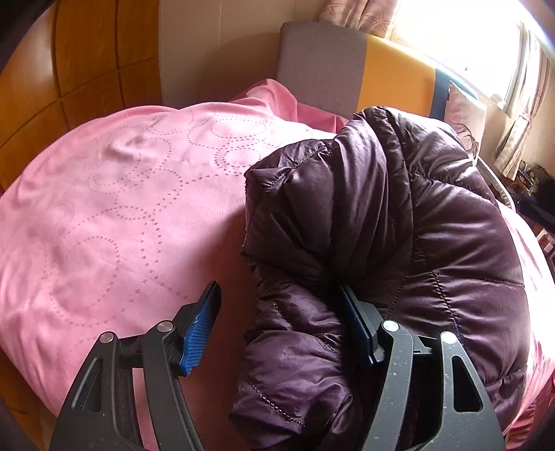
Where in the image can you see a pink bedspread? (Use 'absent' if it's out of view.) 114,207
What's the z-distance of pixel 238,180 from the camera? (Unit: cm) 28.3
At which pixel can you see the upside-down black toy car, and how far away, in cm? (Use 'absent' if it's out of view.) absent
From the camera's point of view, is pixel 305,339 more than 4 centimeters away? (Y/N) Y
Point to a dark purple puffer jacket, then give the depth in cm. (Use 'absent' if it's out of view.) 398,243, 11.2 centimeters
